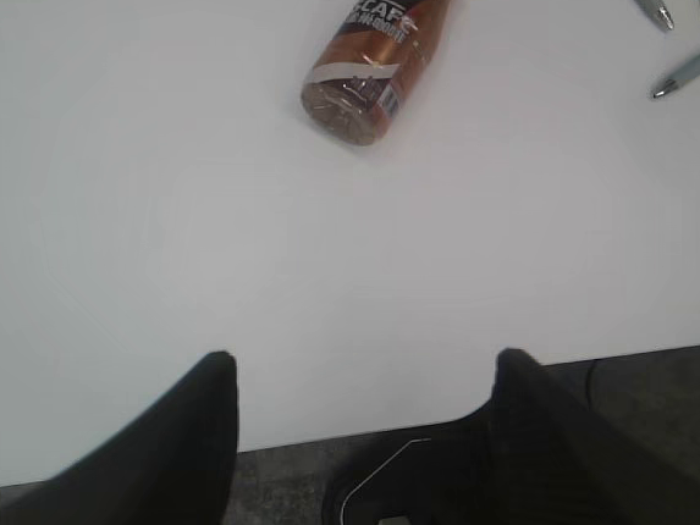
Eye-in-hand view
how about the point at x=360, y=457, is it farther than 2 m from the camera
Reply YES or NO.

NO

Compare the depth of the point at x=417, y=272 and the point at x=175, y=398; which is closer to the camera? Tell me briefly.

The nearer one is the point at x=175, y=398.

What's the depth to the point at x=134, y=51? Tell me briefly.

I'd estimate 0.389 m.

Find the distance between the point at x=360, y=457 and the point at x=456, y=136. Tell me briefly.

Close to 0.791 m.

How far into the scene is the point at x=130, y=239, counting from the camera? Tell me briefly.

Looks like 0.367 m.

What is the distance between the point at x=175, y=398 and the point at x=130, y=239, measured point to point? Tell me briefly.

Just about 0.291 m.

